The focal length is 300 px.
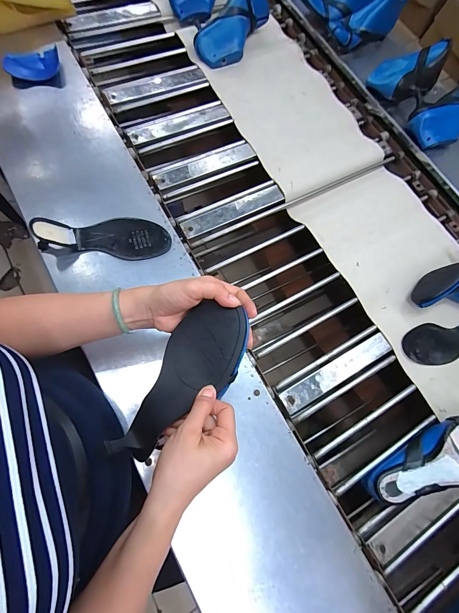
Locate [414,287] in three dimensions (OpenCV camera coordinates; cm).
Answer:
(39.3, -4.1, 65.7)

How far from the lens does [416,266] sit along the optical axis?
27.17 inches

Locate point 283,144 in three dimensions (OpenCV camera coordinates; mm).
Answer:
(132, -402, 750)

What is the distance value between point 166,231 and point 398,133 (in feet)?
2.332

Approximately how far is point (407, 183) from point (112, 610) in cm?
95.7

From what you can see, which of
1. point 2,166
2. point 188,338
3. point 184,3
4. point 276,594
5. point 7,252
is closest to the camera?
point 188,338

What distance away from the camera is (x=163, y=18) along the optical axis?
2.750ft

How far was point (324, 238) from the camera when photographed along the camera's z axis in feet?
2.219

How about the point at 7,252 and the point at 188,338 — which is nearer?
the point at 188,338

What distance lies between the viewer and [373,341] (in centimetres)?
62.1

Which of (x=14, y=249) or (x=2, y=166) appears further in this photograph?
(x=14, y=249)

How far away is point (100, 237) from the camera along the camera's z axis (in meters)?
0.551

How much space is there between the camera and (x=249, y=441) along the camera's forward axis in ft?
1.629

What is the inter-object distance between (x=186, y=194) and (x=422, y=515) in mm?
757

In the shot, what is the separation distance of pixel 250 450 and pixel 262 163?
2.041 feet

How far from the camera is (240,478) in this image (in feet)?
1.568

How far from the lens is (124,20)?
0.824 metres

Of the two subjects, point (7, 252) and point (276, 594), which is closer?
point (276, 594)

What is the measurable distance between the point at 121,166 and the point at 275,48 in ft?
2.068

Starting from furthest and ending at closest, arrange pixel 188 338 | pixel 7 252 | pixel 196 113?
pixel 7 252
pixel 196 113
pixel 188 338

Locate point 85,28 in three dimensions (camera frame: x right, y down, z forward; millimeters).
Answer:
(-380, -730, 773)

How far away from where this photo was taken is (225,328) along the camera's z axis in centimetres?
34.4

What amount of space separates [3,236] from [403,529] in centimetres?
167.5
